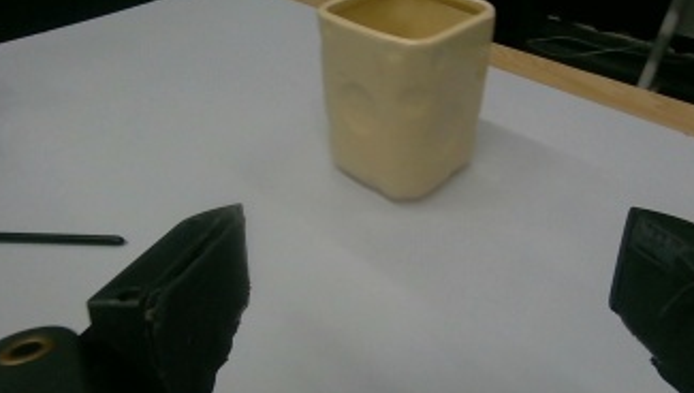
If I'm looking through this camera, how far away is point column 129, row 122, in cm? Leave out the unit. 39.4
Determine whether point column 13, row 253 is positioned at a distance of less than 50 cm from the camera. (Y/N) Y.
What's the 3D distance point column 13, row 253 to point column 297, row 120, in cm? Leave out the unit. 20.8
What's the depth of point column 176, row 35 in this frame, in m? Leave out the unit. 0.527
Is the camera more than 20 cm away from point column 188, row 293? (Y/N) N.
